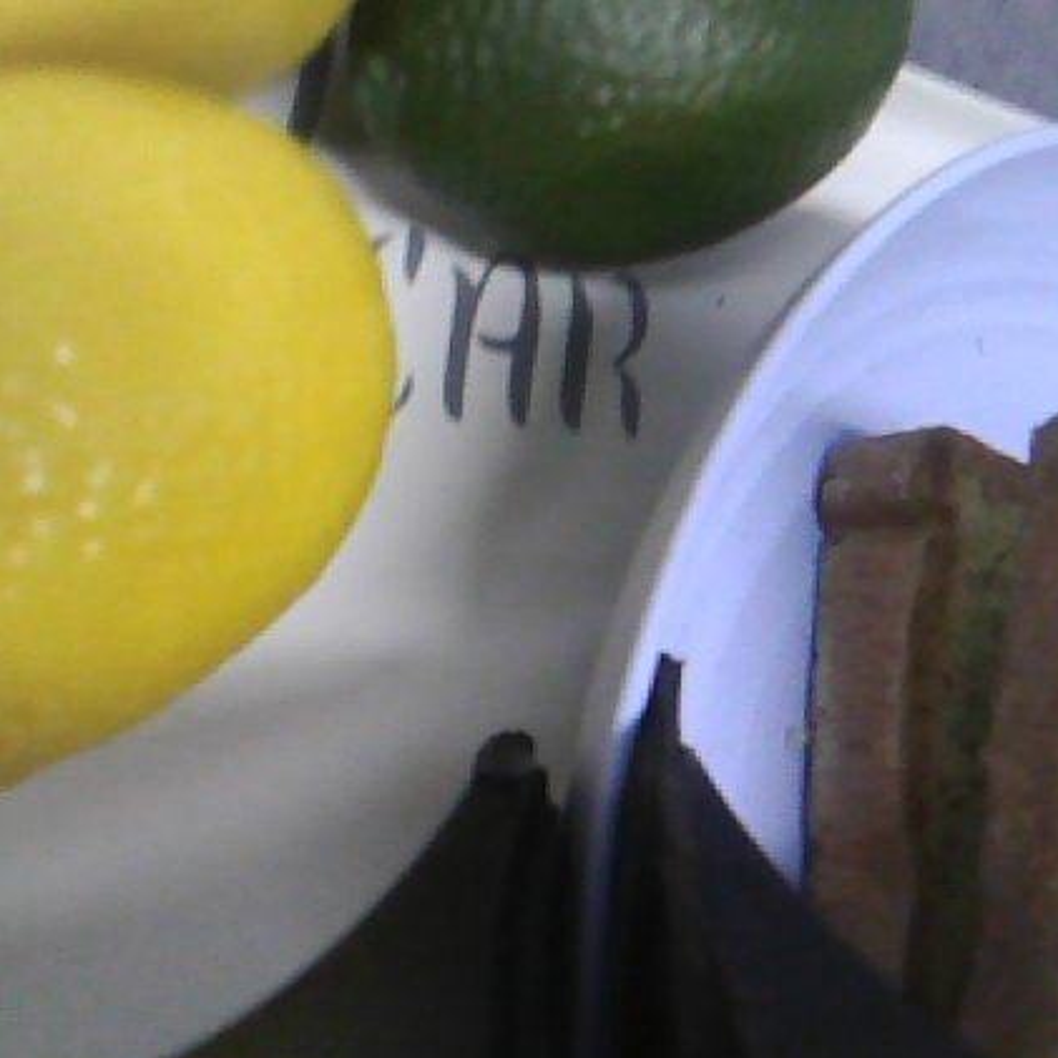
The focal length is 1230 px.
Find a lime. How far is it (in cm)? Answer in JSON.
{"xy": [604, 131], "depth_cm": 15.5}
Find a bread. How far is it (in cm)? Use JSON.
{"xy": [921, 508], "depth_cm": 16.0}
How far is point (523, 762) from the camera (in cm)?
11.6
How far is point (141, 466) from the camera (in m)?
0.098
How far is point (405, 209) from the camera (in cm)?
18.4
